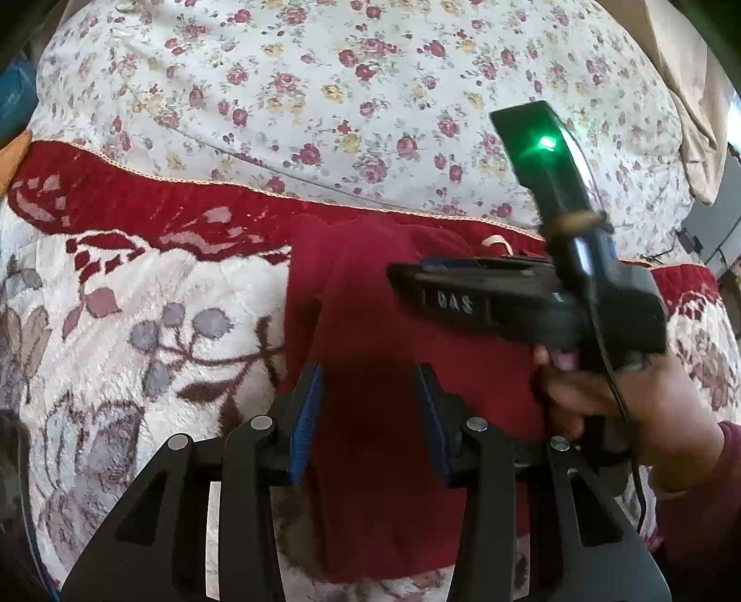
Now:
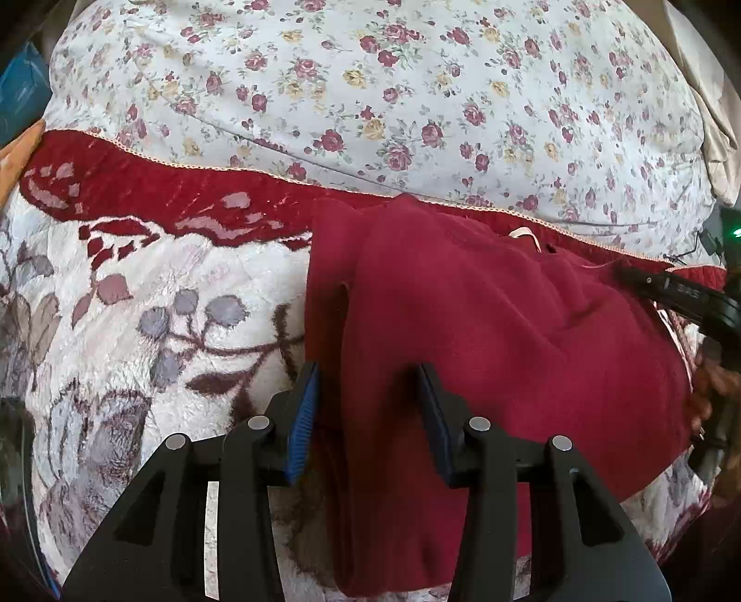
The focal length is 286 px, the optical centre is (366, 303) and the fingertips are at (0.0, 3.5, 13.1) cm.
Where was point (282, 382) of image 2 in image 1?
[266, 389]
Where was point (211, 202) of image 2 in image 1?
[194, 216]
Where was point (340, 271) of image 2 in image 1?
[317, 284]
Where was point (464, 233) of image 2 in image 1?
[436, 244]
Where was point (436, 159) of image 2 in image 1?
[411, 171]
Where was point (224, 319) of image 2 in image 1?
[210, 331]
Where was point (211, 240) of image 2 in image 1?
[195, 255]
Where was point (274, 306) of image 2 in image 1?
[256, 318]
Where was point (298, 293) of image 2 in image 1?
[278, 305]
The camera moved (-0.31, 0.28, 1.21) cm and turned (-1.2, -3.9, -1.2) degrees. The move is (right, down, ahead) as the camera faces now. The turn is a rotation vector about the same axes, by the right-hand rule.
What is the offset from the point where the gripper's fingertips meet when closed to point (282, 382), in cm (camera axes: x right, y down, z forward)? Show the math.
In image 1: (266, 389)
Lens distortion: small
Without the rotation = (266, 389) rotated by (1.2, 3.9, 1.2) degrees = (286, 379)
Disparity in x = 286 − 282 = 4 px, too small to triangulate
Depth ≈ 13.9 cm
Right of the camera ≈ -4.4 cm
Down from the camera ≈ 4.1 cm
From the fingertips = (right, down, depth) − fingertips = (-4.4, 4.1, 13.9) − (0.0, 3.5, 13.1) = (-4.4, 0.6, 0.8) cm
Between the fingers? maybe
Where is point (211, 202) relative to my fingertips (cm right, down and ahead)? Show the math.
In image 1: (194, 216)
Lens distortion: too large to triangulate
Depth ≈ 23.3 cm
Right of the camera ≈ -14.9 cm
Down from the camera ≈ -9.7 cm
From the fingertips = (right, down, depth) − fingertips = (-14.9, -9.7, 23.3) − (0.0, 3.5, 13.1) = (-14.9, -13.2, 10.2) cm
Between the fingers? no
